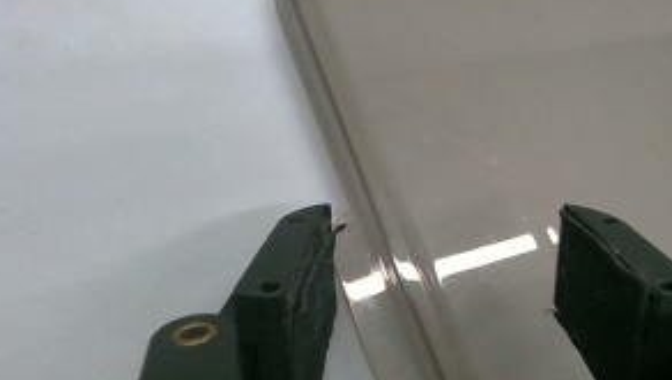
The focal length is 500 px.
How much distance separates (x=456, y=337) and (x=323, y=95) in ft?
0.234

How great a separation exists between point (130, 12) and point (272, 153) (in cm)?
5.5

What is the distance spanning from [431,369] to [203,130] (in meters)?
0.077

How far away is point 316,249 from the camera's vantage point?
0.271 ft

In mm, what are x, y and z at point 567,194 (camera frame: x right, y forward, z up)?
(62, 127, -1)

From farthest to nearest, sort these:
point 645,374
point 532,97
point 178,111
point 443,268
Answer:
point 532,97, point 178,111, point 443,268, point 645,374

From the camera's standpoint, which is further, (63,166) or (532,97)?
(532,97)

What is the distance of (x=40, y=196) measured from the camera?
0.112 m

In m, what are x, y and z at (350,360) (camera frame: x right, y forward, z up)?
(0.003, 0.093, -0.032)

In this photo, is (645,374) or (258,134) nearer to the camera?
(645,374)

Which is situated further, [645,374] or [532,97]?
[532,97]

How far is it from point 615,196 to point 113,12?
0.142 metres

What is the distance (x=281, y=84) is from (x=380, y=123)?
2.8cm

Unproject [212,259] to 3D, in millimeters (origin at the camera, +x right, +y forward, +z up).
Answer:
(-26, 110, -15)

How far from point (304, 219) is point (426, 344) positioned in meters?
0.035

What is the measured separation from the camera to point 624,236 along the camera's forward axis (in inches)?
2.94

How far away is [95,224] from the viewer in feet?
0.362

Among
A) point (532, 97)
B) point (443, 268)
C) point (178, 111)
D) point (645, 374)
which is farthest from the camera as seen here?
point (532, 97)

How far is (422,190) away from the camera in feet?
0.389

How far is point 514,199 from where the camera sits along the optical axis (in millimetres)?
121

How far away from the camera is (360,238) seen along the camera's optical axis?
10.5 cm

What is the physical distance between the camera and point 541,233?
0.116m

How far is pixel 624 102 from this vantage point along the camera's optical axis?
0.155 m
